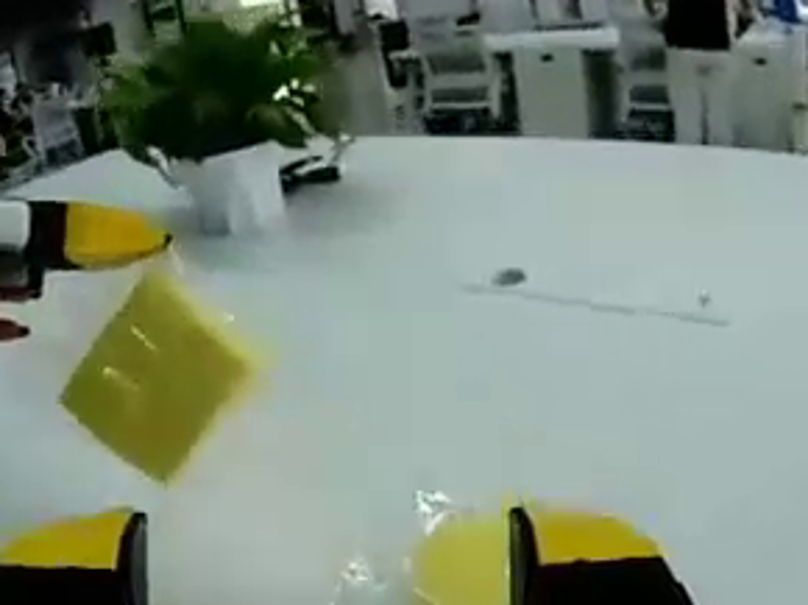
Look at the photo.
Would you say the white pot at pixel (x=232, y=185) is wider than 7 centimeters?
yes
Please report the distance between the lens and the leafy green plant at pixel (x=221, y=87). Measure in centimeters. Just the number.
79.2
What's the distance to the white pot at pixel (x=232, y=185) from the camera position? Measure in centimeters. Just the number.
85.6
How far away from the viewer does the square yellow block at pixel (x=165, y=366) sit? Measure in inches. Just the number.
10.3
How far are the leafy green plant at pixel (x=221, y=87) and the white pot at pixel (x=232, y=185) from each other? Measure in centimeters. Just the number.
14.6
